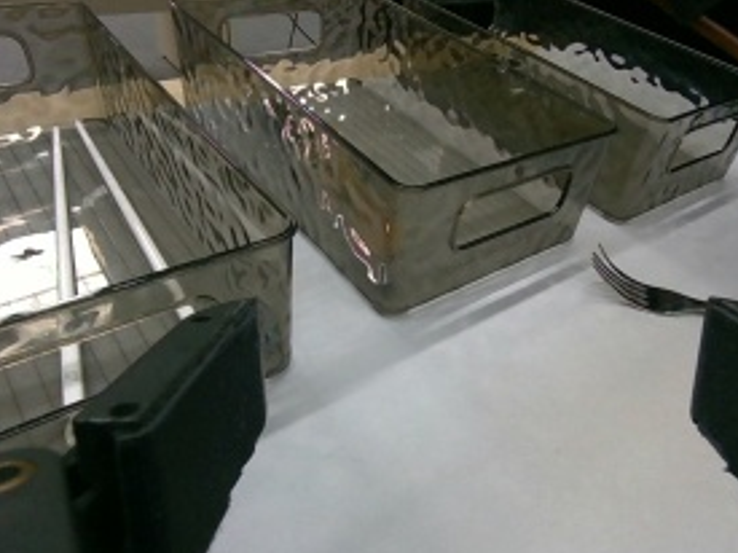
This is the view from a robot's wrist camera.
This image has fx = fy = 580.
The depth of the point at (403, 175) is 0.396 meters.
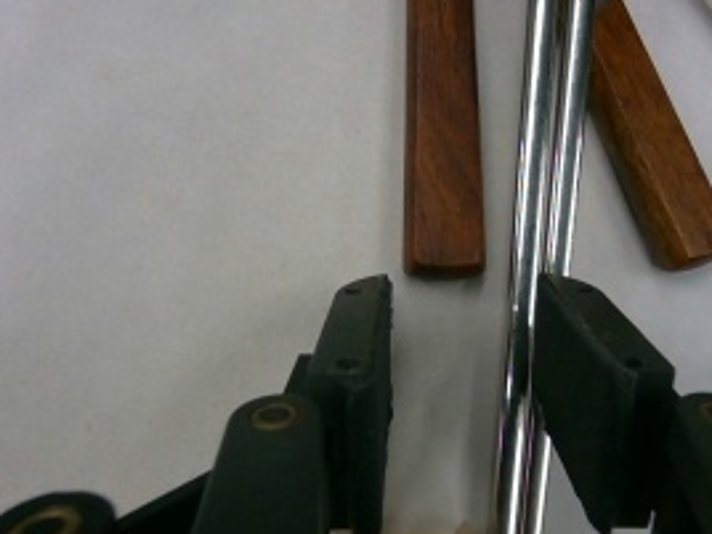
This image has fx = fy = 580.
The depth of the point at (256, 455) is 0.062 meters.
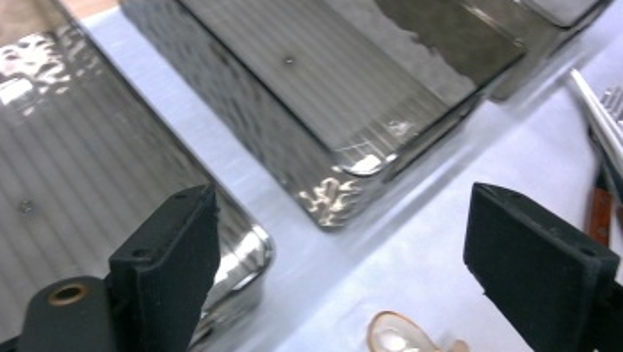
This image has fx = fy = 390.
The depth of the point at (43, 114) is 0.254 meters.
